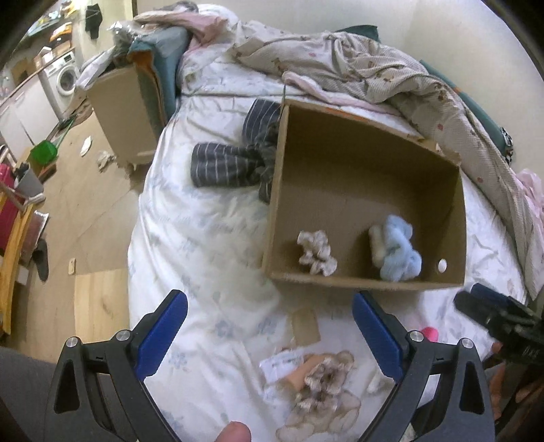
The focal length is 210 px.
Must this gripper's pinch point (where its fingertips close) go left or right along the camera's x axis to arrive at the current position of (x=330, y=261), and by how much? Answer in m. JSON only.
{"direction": "right", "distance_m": 0.079}

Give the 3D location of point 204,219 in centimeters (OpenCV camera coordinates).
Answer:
(-9.4, -1.8, 29.2)

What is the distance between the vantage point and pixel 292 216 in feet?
0.943

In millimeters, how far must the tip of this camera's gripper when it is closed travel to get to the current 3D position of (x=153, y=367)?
86

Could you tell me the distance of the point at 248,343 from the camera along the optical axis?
0.220 meters

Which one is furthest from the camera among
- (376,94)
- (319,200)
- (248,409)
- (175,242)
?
(376,94)

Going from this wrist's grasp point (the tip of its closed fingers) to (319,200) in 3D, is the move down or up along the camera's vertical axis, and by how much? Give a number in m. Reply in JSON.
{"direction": "up", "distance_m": 0.079}

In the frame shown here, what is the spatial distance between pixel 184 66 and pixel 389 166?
546 mm

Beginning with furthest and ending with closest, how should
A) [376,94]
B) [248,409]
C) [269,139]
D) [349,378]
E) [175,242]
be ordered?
[376,94] > [269,139] > [175,242] > [349,378] > [248,409]

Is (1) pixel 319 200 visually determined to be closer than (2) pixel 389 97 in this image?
Yes

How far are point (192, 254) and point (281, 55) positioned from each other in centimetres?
69.3

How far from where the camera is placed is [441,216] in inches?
10.20

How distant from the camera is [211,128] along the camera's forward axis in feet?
1.306

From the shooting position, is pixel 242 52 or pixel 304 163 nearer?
pixel 304 163

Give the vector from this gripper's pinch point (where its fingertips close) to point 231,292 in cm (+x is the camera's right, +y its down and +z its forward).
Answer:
(-4.7, 4.1, 11.7)

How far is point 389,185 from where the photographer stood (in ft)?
1.010

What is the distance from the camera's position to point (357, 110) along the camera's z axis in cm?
54.9

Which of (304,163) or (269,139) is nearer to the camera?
(304,163)

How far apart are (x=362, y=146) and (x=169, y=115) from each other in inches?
18.42

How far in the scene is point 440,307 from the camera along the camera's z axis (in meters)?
0.259

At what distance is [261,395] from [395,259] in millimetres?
231

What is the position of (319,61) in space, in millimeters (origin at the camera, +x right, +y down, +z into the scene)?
(168, -574, 520)

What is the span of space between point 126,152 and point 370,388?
3.722ft

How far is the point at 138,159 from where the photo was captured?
32.16 inches

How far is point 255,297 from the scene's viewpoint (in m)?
0.247

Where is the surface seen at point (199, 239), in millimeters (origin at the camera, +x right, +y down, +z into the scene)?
(-96, 11, 276)

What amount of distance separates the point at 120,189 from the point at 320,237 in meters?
1.044
